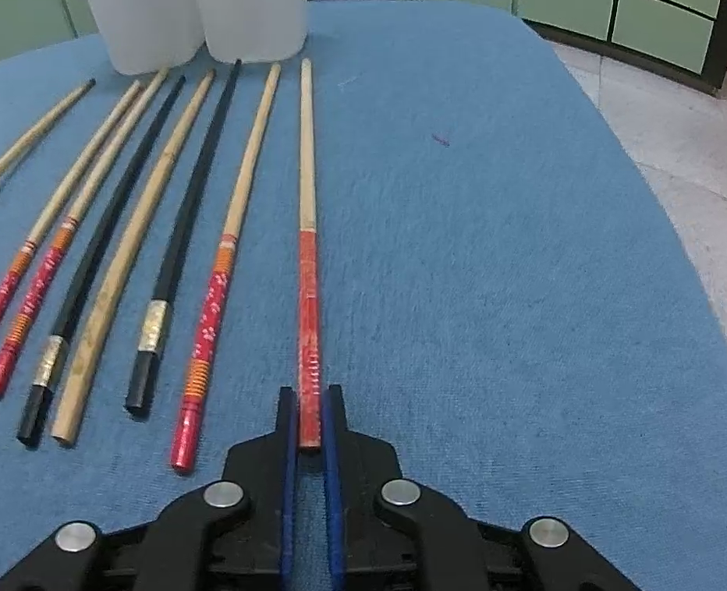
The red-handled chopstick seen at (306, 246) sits 7 inches from the camera.
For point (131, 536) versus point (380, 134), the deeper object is point (380, 134).
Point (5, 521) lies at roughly 4 inches from the camera.
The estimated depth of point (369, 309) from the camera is 6 inches.
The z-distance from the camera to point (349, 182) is 8 inches.
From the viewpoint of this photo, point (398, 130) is 9 inches away.
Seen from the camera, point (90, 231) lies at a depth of 7 inches.
